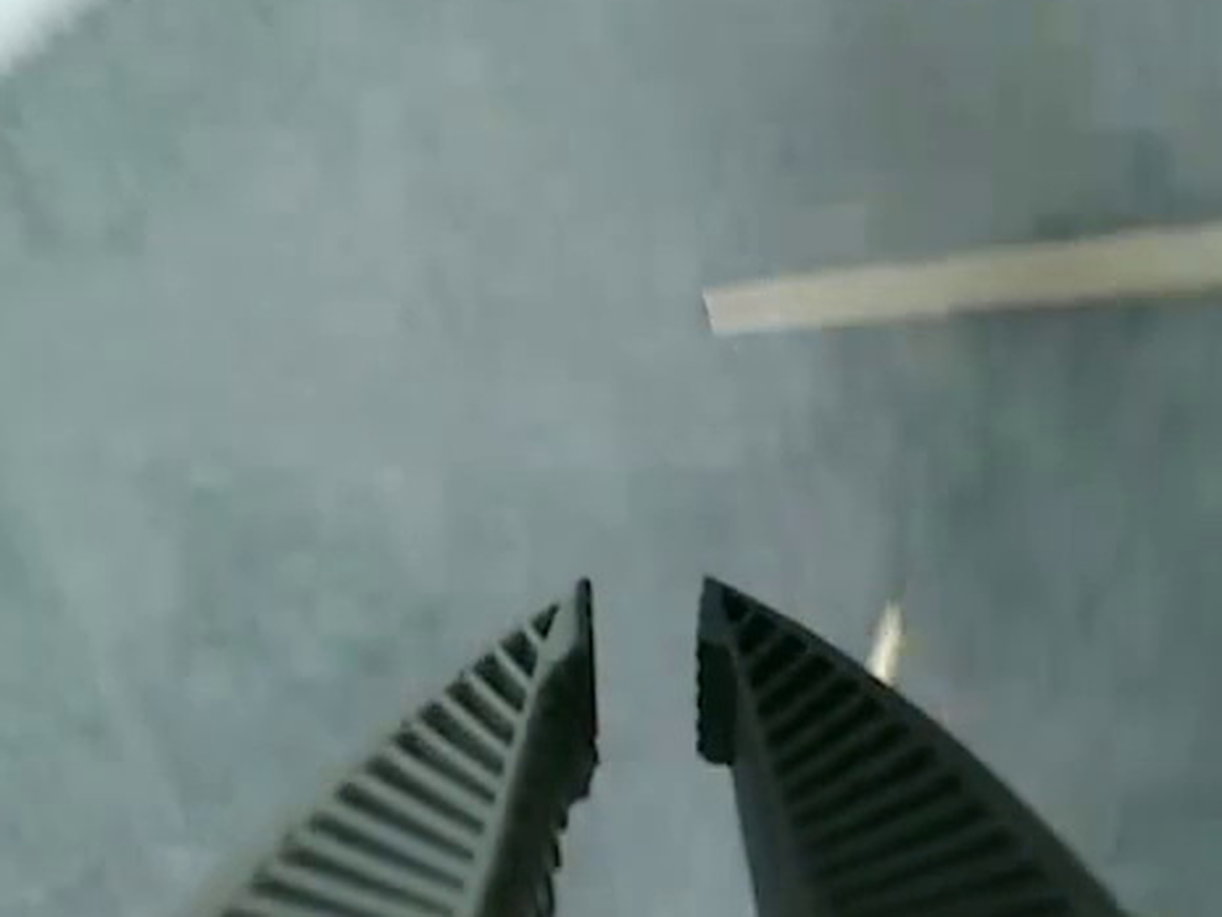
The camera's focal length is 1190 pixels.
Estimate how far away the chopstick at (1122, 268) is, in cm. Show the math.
Physical size ≈ 1.5 cm
Endpoints: (1119, 232), (1126, 297)
Size in pixels = √((1126 - 1119)² + (297 - 232)²) = 65 px
Distance from the camera = focal length × physical size / size in pixels = 1190 × 1.5 / 65 = 27.5 cm
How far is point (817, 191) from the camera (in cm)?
28.5
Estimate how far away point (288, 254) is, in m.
0.320
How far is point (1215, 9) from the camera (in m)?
0.266
